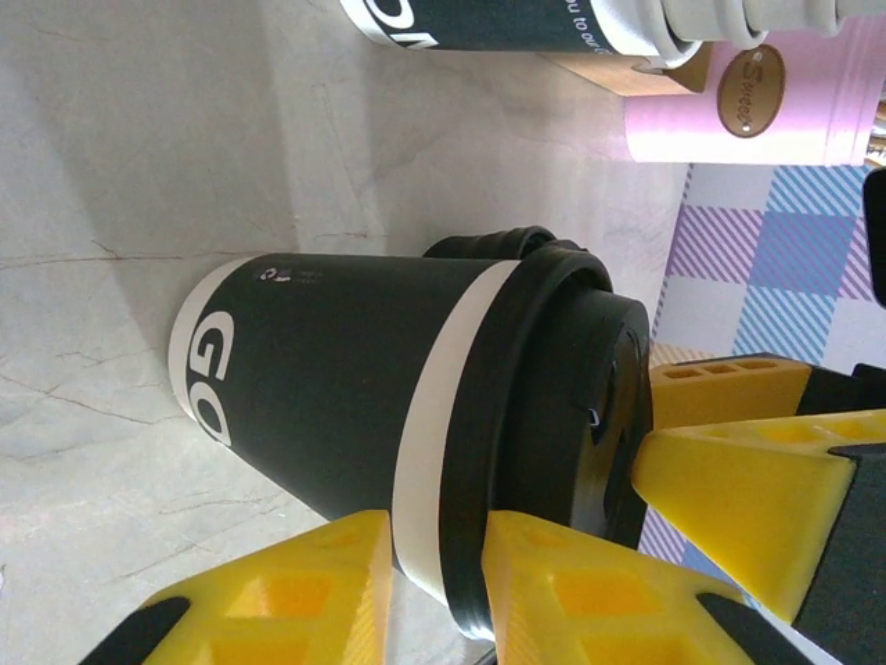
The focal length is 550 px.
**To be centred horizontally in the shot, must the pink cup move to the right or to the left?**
left

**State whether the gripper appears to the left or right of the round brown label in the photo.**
left

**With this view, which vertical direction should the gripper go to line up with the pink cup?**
up

